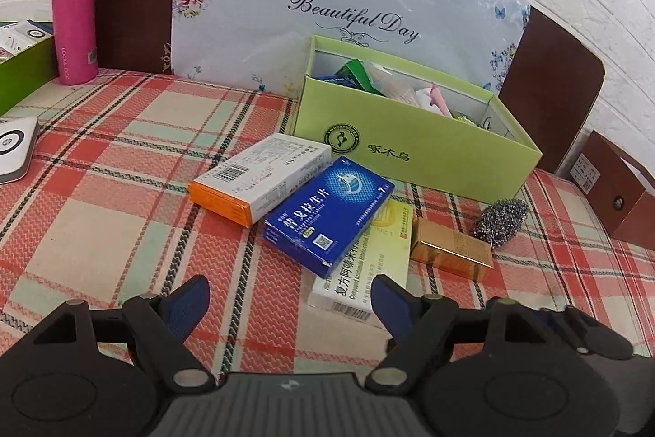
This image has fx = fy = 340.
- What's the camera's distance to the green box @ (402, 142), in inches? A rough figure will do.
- About 12 in.
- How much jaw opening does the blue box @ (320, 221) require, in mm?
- About 58 mm.
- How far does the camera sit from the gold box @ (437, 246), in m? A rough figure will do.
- About 0.26 m.
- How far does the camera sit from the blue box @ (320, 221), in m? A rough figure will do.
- About 0.24 m.
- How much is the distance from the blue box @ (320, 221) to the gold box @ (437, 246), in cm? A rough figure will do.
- About 11 cm.
